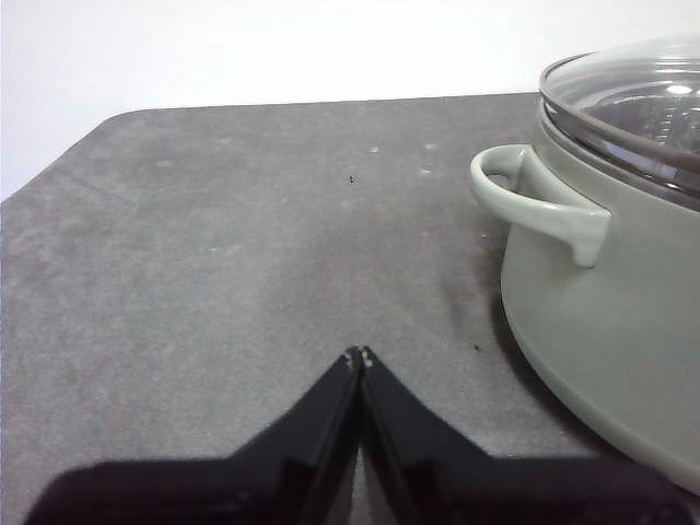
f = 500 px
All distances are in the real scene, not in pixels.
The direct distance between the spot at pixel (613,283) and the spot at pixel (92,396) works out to 10.6 inches.
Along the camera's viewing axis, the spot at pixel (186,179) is 20.6 inches out.
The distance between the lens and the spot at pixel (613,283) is 7.5 inches.
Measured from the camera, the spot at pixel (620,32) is 27.6 inches away.
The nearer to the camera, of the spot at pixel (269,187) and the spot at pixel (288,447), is the spot at pixel (288,447).
